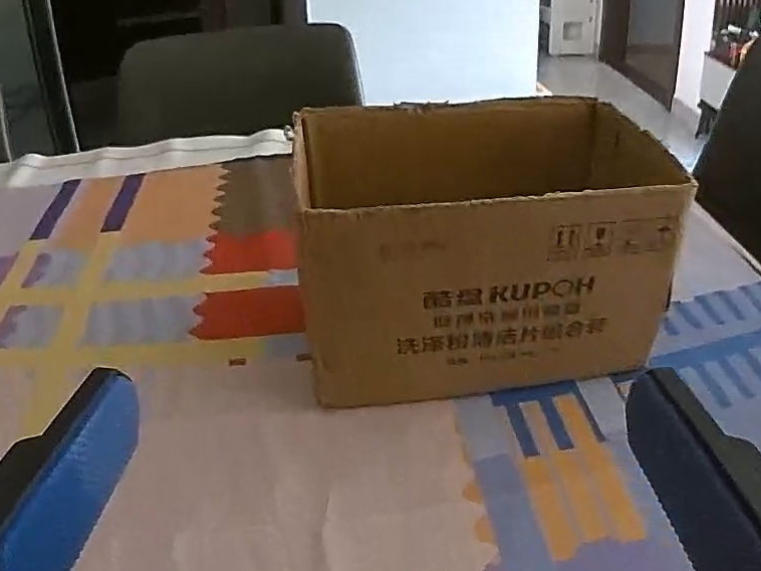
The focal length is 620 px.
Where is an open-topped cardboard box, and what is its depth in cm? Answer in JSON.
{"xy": [481, 251], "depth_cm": 32.4}
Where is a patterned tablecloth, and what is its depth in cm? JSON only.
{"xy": [230, 483], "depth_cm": 32.8}
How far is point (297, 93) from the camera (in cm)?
88.2
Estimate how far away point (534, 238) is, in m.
0.32
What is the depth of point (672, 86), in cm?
281.8
